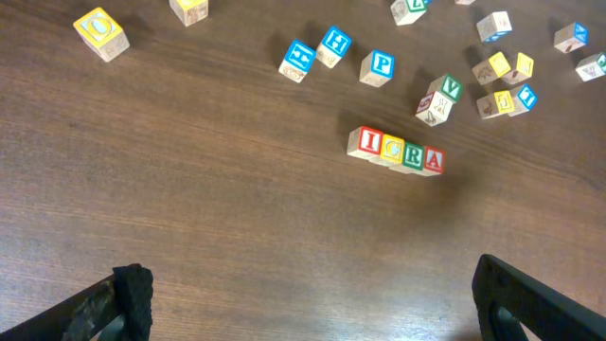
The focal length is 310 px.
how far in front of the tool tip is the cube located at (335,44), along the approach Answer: 32.1 centimeters.
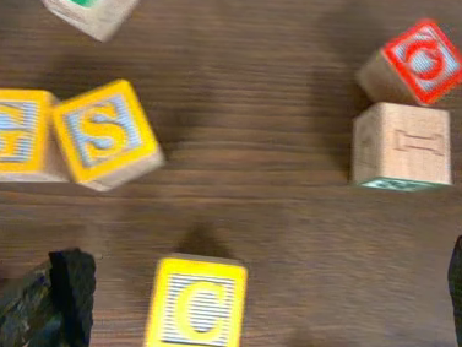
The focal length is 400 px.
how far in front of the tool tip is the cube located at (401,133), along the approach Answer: 7.0 centimeters.
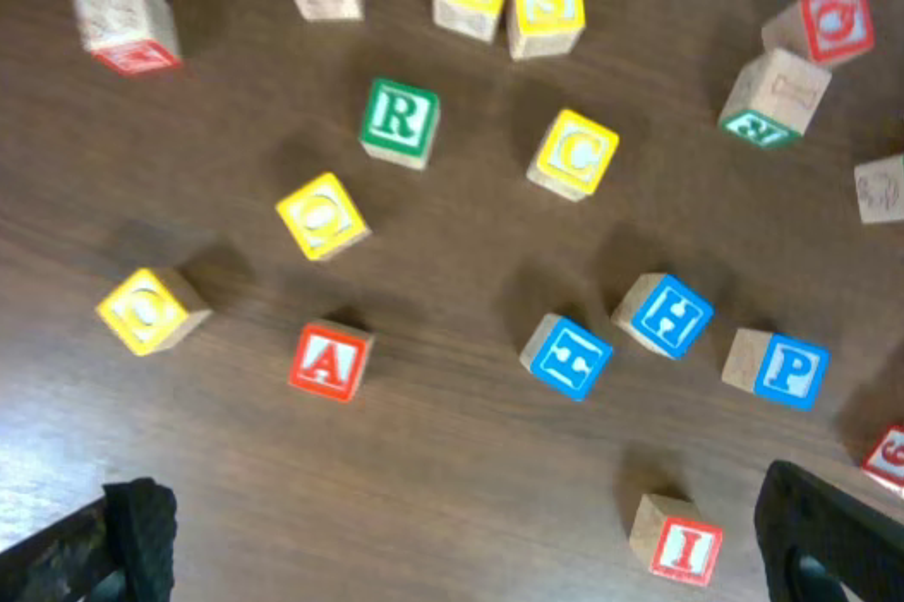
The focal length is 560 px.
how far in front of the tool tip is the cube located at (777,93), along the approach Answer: 20.2 centimeters.
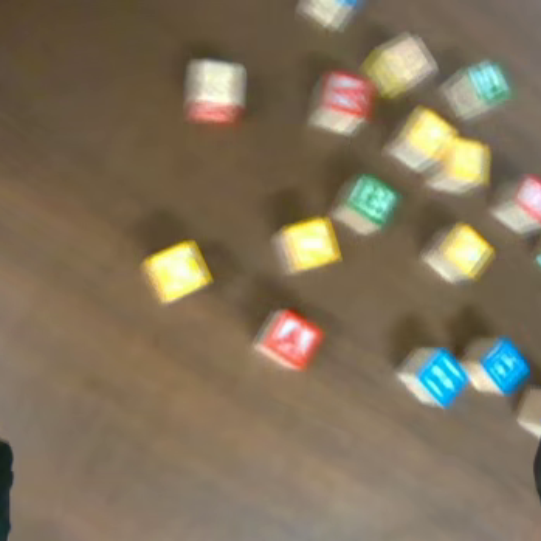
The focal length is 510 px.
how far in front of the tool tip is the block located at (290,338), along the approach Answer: 21.6 centimeters.
